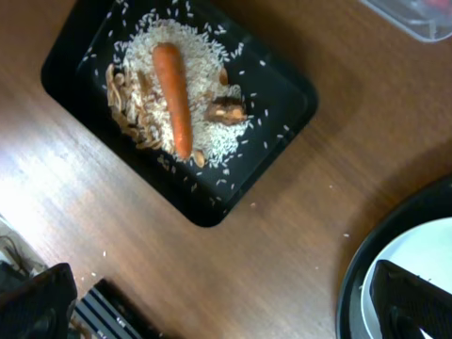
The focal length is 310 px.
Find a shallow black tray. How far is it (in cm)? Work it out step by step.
Pixel: (81, 56)
Endpoints: (114, 152), (229, 20)
Apparent size = √((229 - 114)² + (152 - 20)²) = 175 px
True size ≈ 19.5 cm
Distance from the camera = focal length · true size / apparent size = 310 · 19.5 / 175 = 34.5 cm
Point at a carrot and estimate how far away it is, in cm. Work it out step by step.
Pixel: (169, 67)
Endpoints: (163, 43), (191, 153)
Apparent size = √((191 - 163)² + (153 - 43)²) = 114 px
True size ≈ 11.9 cm
Distance from the camera = focal length · true size / apparent size = 310 · 11.9 / 114 = 32.4 cm
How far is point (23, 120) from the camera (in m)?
0.41
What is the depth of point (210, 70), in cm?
33.2
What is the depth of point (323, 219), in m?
0.34
